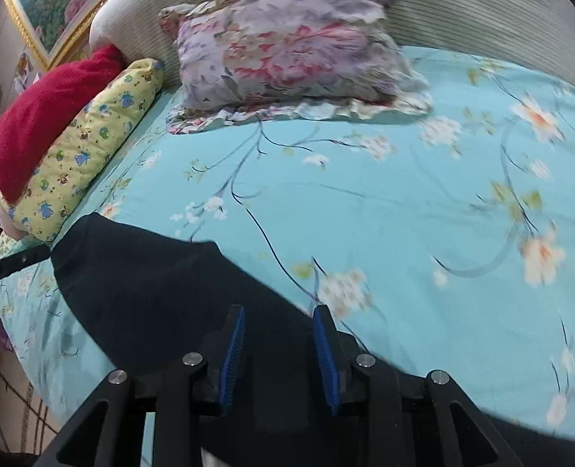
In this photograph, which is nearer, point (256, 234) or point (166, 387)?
point (166, 387)

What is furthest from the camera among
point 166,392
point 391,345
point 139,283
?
point 139,283

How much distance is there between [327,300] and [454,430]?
6.14 inches

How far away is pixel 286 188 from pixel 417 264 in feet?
0.508

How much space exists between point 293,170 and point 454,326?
22.7 centimetres

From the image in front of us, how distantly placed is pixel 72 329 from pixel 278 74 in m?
0.465

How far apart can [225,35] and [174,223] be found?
313mm

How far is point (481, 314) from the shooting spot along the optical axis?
0.146 metres

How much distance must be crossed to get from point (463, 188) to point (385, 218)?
9.4 centimetres

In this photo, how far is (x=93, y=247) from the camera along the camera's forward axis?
0.263 meters

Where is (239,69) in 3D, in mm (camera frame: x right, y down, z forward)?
(-71, -253, 326)

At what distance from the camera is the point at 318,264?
217 mm

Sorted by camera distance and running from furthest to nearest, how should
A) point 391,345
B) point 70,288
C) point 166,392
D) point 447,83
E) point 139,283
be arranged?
point 447,83 > point 70,288 > point 139,283 > point 391,345 > point 166,392

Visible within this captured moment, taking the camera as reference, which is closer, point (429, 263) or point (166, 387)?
point (166, 387)

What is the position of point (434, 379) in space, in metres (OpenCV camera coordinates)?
(0.049, 0.047, 0.062)

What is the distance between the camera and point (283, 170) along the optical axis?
289 millimetres

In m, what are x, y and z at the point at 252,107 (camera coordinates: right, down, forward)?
(-0.055, -0.206, 0.375)

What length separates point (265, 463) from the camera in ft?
0.361

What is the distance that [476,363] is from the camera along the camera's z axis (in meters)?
0.126

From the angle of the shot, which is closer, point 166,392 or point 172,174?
point 166,392

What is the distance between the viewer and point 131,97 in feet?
1.439

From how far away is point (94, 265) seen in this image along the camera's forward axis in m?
0.249

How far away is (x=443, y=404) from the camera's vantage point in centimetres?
5.1
